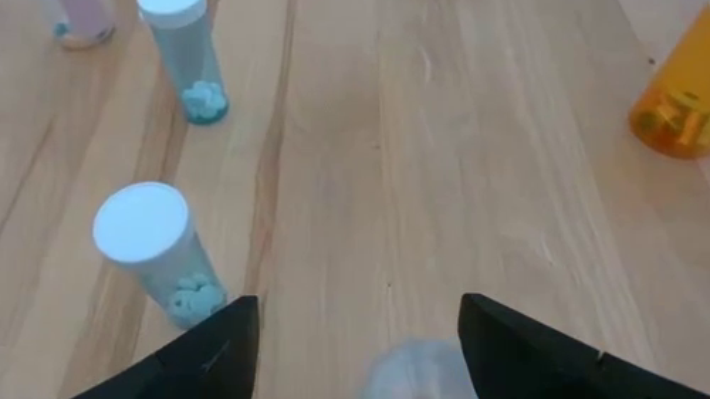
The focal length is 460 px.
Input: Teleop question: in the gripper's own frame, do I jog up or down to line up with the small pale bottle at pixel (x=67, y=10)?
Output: For pointing at the small pale bottle at pixel (x=67, y=10), the required vertical shift in the gripper's frame is up.
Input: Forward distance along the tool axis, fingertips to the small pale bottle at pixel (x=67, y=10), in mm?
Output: About 170 mm.
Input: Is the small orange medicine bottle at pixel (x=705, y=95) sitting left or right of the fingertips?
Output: That's right.
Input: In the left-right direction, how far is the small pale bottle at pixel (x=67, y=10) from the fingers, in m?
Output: Maybe 0.141 m to the left.
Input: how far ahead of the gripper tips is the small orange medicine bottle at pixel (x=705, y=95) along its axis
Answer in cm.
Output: The small orange medicine bottle at pixel (x=705, y=95) is 9.3 cm ahead.
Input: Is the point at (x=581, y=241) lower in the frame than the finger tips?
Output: No.
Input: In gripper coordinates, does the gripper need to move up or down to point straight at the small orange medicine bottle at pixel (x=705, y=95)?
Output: For pointing at the small orange medicine bottle at pixel (x=705, y=95), the required vertical shift in the gripper's frame is up.
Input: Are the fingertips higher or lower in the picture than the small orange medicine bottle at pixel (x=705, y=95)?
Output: The fingertips are lower in the picture.
